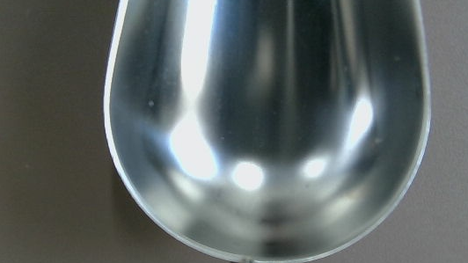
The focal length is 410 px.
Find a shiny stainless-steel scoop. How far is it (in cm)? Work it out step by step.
Location: (268, 99)
Edges: (128, 189), (405, 189)
Apparent span = 405 - 128 = 277 px
Physical span ≈ 8.7 cm
Distance from the camera = focal length × physical span / apparent span = 410 × 8.7 / 277 = 12.9 cm
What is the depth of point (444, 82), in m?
0.16
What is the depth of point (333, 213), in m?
0.13
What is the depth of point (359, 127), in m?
0.14
